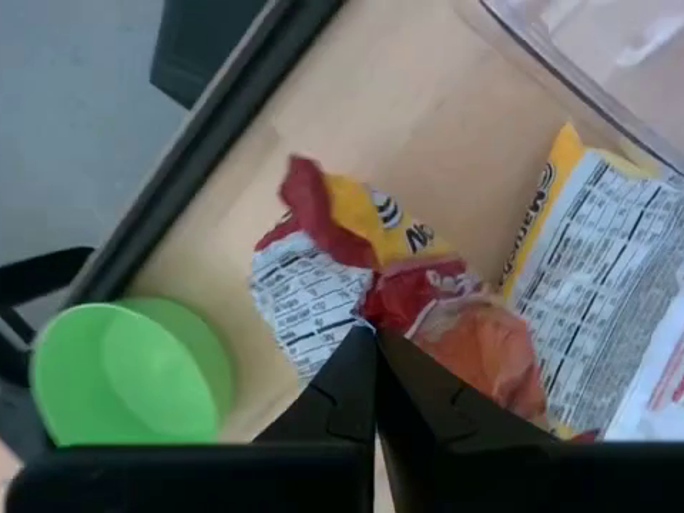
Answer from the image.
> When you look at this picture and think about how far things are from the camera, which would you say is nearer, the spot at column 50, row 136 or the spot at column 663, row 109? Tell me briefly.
That's the spot at column 663, row 109.
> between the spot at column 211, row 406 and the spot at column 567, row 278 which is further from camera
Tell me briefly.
It's the spot at column 211, row 406.
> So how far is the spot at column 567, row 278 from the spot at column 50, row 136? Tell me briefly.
Best guess: 144.3 centimeters.
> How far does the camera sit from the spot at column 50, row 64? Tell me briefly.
Approximately 119.8 centimeters.
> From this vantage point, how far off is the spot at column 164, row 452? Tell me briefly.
The spot at column 164, row 452 sits about 3.5 centimeters away.
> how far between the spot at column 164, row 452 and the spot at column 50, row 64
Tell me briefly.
It comes to 148.8 centimeters.
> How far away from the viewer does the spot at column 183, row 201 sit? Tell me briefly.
It's about 25.8 centimeters away.
